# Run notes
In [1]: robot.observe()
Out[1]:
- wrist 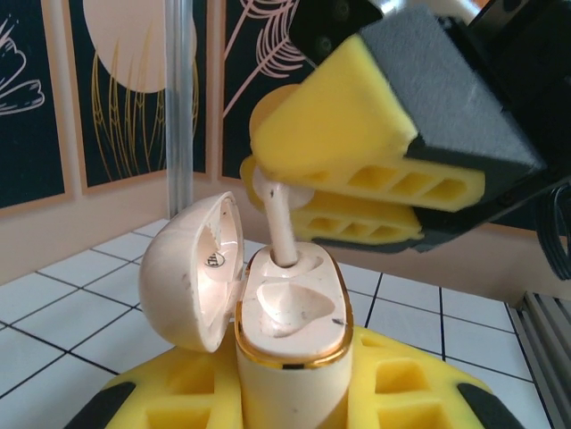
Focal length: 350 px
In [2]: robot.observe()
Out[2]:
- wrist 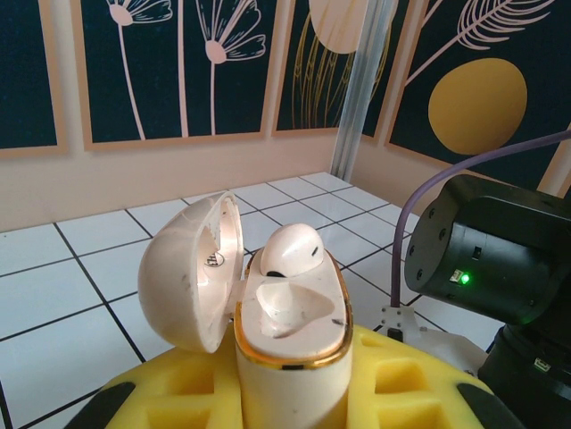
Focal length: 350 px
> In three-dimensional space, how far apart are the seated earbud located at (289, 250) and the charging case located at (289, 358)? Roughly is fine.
29 millimetres
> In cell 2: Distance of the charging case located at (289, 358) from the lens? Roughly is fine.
57 millimetres
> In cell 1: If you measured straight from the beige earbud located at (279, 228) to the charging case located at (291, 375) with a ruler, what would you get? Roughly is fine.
40 millimetres
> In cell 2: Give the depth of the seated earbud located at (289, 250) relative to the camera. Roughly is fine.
82 millimetres
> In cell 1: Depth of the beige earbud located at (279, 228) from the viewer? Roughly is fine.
89 millimetres
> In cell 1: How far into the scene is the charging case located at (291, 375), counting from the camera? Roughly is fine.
56 millimetres
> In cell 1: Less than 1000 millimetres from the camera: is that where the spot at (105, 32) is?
yes
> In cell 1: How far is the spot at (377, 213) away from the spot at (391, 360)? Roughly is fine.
57 millimetres
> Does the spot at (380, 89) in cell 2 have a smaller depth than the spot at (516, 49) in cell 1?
no
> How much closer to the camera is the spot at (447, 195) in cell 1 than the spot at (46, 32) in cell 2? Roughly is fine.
307 millimetres
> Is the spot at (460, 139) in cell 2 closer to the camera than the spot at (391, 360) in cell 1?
no
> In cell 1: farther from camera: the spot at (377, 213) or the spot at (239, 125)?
the spot at (239, 125)
